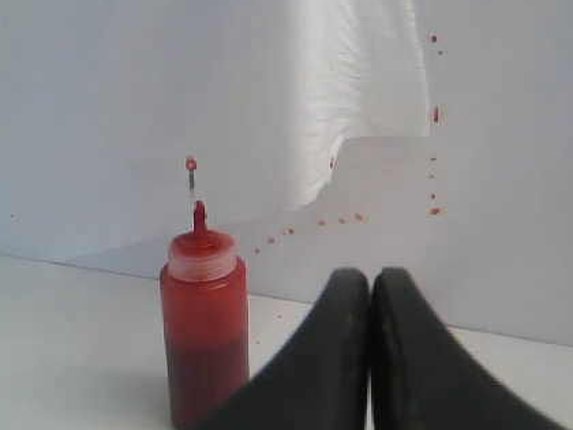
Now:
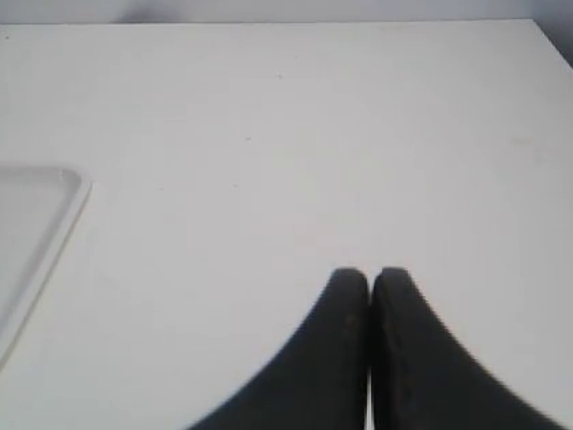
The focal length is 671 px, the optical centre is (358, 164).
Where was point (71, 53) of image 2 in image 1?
hidden
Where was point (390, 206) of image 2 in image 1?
out of view
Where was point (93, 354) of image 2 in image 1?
out of view
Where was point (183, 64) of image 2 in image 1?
hidden
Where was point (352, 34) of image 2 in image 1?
out of view
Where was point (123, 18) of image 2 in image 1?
hidden
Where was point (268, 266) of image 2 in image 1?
out of view
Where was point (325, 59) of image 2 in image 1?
[563, 402]
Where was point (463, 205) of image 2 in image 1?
out of view
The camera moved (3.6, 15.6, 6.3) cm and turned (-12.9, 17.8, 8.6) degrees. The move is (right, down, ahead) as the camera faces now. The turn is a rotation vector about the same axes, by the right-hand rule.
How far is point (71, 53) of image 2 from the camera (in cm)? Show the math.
Match in image 1: hidden, so can't triangulate
Depth ≈ 62.9 cm
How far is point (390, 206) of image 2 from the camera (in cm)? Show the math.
Match in image 1: out of view, so can't triangulate
Depth ≈ 44.5 cm
